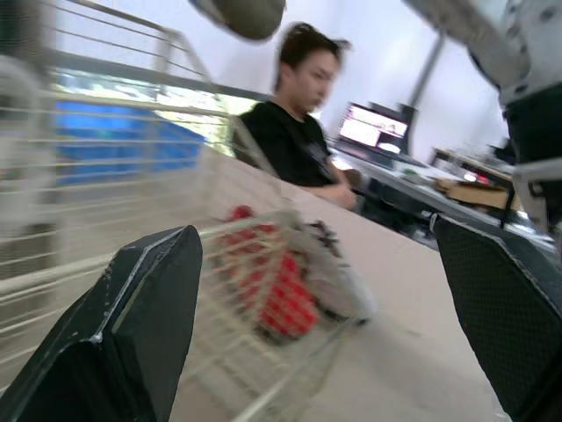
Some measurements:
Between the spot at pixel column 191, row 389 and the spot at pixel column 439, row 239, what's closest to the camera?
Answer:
the spot at pixel column 439, row 239
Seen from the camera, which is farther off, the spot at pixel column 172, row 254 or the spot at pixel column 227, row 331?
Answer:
the spot at pixel column 227, row 331
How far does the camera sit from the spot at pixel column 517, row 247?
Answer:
7.0 cm
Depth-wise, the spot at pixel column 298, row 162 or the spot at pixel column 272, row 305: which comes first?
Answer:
the spot at pixel column 272, row 305
